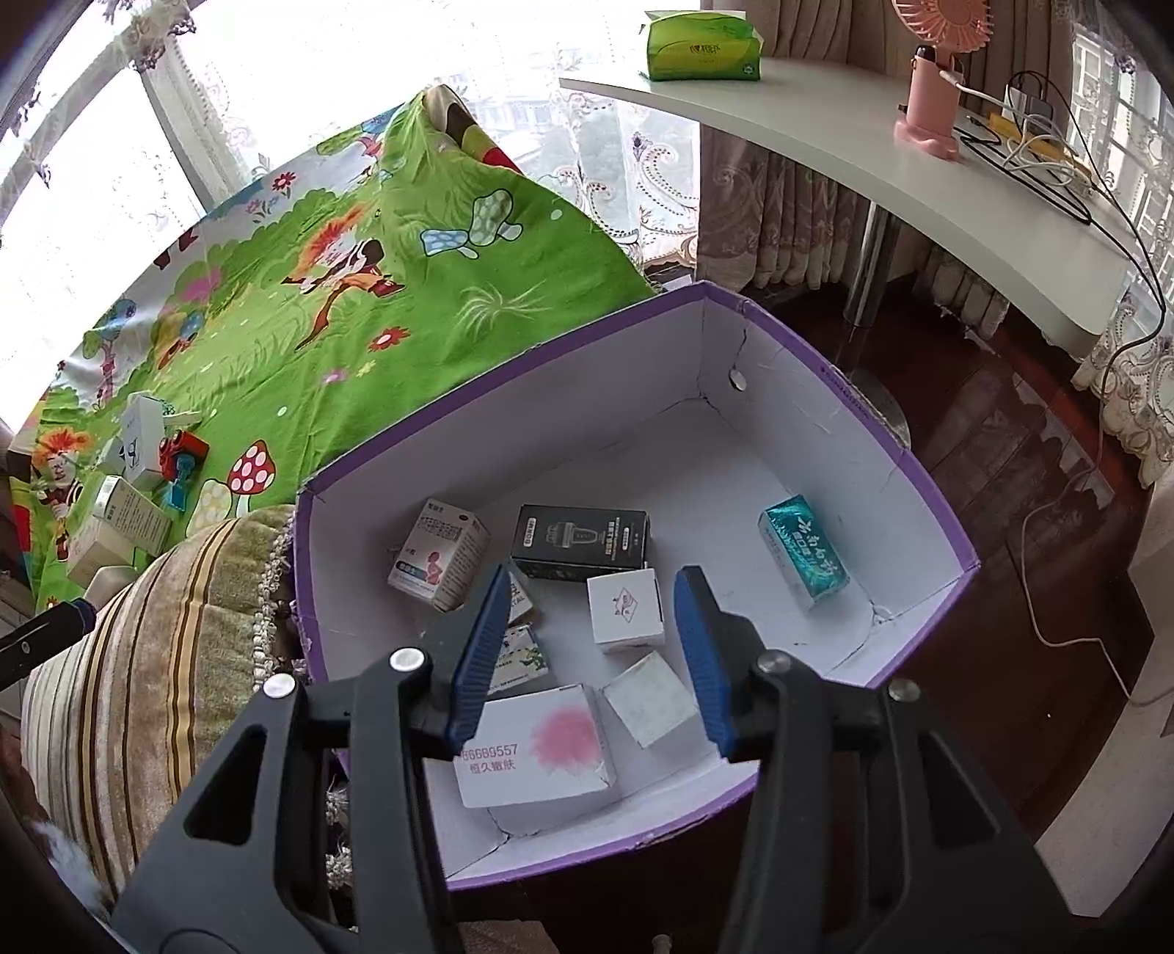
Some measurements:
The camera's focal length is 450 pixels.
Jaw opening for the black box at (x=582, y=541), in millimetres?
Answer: 46 mm
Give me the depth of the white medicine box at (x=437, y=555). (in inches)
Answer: 10.9 in
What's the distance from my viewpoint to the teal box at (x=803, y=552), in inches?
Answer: 10.1 in
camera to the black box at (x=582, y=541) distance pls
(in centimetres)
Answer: 27.2 cm
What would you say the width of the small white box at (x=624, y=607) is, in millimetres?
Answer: 39 mm
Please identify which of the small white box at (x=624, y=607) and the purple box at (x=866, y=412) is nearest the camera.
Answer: The purple box
